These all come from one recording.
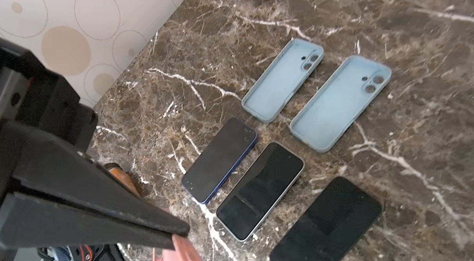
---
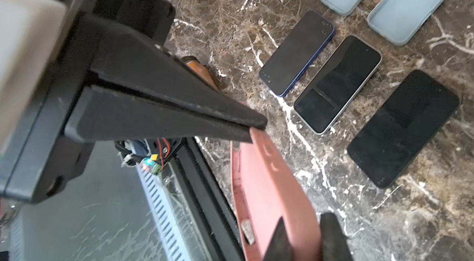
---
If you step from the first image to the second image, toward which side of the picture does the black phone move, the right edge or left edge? right edge
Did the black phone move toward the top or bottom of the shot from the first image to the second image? top
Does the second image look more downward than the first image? yes
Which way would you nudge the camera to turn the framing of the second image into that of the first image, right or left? right
